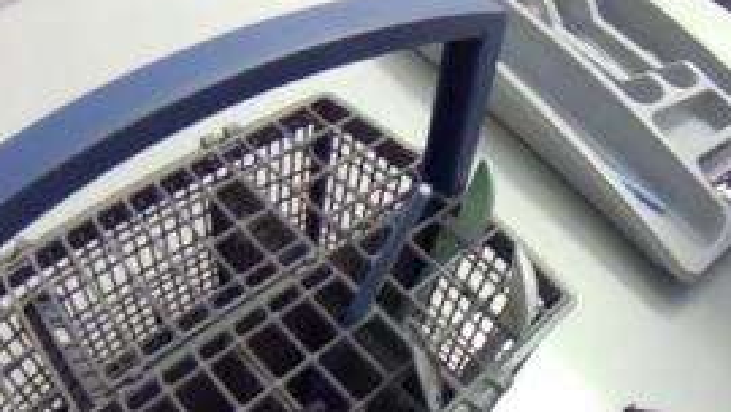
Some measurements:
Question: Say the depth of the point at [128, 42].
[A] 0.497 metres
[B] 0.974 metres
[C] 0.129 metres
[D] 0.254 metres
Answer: A

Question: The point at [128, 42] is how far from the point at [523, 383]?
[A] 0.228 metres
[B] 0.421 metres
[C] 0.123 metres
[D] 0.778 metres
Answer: B

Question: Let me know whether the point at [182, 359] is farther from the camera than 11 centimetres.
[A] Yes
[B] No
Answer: A

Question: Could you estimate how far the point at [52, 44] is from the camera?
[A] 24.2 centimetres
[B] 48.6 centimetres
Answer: B

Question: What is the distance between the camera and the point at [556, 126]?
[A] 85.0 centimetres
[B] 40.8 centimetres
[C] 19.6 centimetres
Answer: B

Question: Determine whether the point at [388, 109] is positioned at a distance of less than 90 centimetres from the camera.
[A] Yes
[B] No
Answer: A

